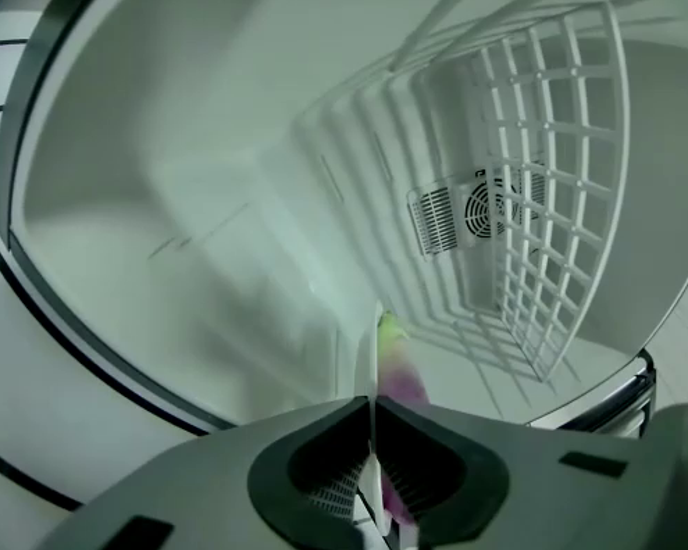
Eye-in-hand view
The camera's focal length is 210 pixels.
Query: what depth is the point at (498, 270) at
In m, please. No need to be exact.
Result: 0.25 metres.
Query: what depth is the point at (467, 322) at
In m, please. No need to be exact.
Result: 0.31 metres.
Query: what depth is the point at (551, 186) at
In m, please. No need to be exact.
Result: 0.11 metres.
